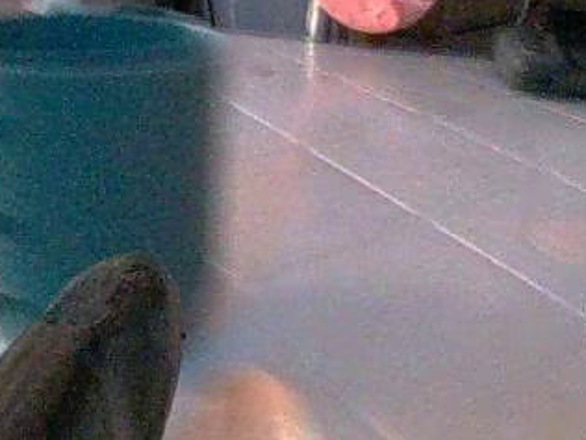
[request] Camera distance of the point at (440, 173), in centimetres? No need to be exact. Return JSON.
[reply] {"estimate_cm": 39}
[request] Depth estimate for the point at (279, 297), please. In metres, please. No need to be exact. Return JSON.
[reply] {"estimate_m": 0.26}
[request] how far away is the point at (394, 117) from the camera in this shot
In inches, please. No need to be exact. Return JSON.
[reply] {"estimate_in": 19}
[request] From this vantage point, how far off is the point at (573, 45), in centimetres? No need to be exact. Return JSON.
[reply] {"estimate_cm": 56}
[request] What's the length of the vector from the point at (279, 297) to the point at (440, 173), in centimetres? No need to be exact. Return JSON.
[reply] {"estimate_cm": 16}
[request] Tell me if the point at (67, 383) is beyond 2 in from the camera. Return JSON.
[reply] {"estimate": true}
